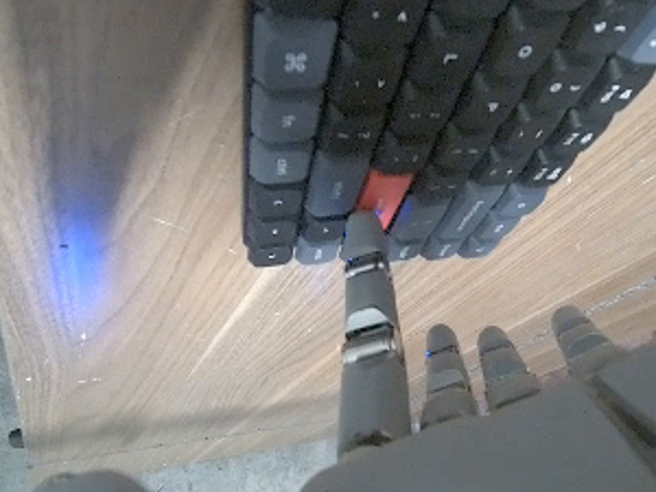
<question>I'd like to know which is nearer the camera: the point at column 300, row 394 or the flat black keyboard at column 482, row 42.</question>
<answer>the flat black keyboard at column 482, row 42</answer>
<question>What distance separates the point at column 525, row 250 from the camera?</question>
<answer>29.3 cm</answer>
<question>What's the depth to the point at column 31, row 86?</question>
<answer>14.3 cm</answer>
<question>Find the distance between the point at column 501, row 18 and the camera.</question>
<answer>11.3 cm</answer>
